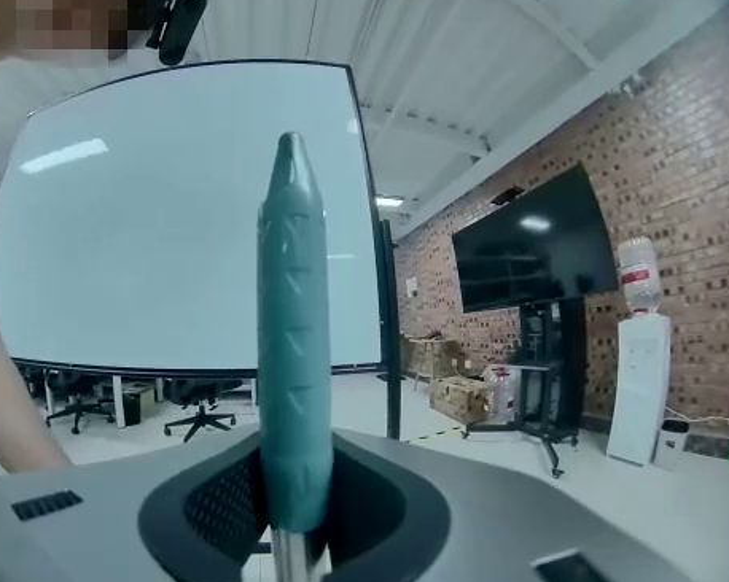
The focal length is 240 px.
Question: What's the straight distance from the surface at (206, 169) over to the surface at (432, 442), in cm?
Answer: Straight-line distance, the surface at (206, 169) to the surface at (432, 442): 205.5 centimeters.

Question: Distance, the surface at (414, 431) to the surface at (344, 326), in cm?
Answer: The real-world distance between the surface at (414, 431) and the surface at (344, 326) is approximately 181.9 centimeters.

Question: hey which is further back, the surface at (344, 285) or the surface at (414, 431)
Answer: As for the surface at (344, 285) and the surface at (414, 431), the farther away is the surface at (414, 431).

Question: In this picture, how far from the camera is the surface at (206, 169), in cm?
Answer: The camera depth at the surface at (206, 169) is 41.9 centimeters.

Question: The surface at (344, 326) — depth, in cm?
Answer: From where the picture was taken, the surface at (344, 326) is about 48.0 centimeters away.

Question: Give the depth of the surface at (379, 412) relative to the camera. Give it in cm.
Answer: Measured from the camera, the surface at (379, 412) is 231.1 centimeters away.

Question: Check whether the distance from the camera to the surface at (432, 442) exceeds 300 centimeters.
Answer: Nope.

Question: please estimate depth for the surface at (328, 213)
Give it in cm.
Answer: The camera depth at the surface at (328, 213) is 50.4 centimeters.

